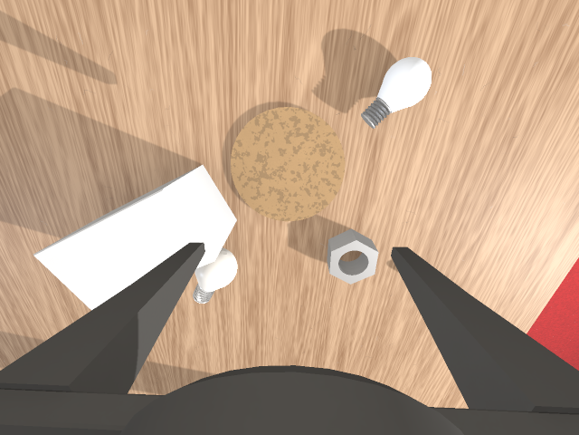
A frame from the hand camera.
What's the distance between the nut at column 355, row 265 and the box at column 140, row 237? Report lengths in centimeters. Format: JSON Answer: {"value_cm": 16.9}
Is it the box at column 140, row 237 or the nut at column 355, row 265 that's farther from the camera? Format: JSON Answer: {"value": "nut"}
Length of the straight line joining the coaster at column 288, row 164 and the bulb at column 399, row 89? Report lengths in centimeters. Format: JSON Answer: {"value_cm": 8.6}
